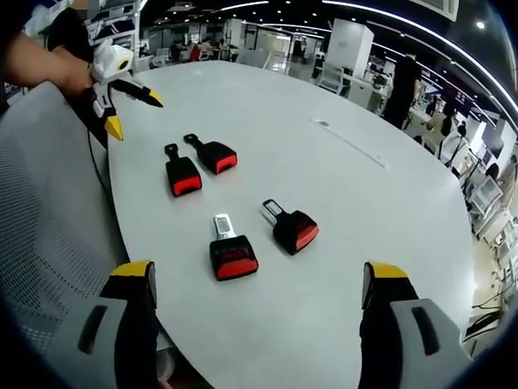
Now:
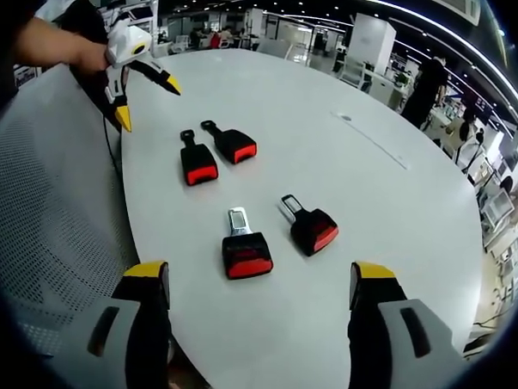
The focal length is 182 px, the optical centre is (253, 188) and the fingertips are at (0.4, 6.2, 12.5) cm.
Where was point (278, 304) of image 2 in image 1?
[266, 301]
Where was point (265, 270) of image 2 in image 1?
[251, 270]
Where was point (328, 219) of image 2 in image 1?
[308, 219]
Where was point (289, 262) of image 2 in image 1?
[273, 262]
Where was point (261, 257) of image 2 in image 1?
[247, 258]
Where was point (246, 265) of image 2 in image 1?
[233, 266]
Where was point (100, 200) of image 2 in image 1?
[90, 213]
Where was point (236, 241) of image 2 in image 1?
[222, 244]
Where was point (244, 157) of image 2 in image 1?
[225, 167]
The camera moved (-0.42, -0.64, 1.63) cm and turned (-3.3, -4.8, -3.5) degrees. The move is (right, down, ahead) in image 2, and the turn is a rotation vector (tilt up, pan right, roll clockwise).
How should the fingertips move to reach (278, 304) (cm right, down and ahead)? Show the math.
Same point in image 1: (266, 301)
Lens distortion: too large to triangulate
Depth by eye: about 16.8 cm
Right of the camera: about 2.7 cm
Down from the camera: about 12.5 cm
Offset = (right, down, depth) - fingertips = (2.7, 12.5, 16.8) - (0.4, 6.2, 12.5) = (2.3, 6.3, 4.3) cm
If I closed now, would that point be between the fingertips? no
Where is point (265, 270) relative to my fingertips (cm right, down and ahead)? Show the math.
Same point in image 1: (251, 270)
Lens distortion: small
Corrected for the turn = (251, 270) rotated by (3.3, 4.8, 3.5) degrees = (262, 258)
Disparity in y = 258 - 270 = -12 px
Pixels from centre = 258 - 188 = 70 px
Depth = (focal length * move down - pixels from centre * move ahead) / disparity = (182 * (-0.64) - 70 * 1.63) / (-12) = (-116.48 - 114.1) / (-12) = -230.58 / (-12) = 19.2 cm
Right of the camera: about 1.3 cm
Down from the camera: about 9.3 cm
Offset = (right, down, depth) - fingertips = (1.3, 9.3, 19.2) - (0.4, 6.2, 12.5) = (0.9, 3.1, 6.7) cm
If I closed now, would that point be between the fingertips? no
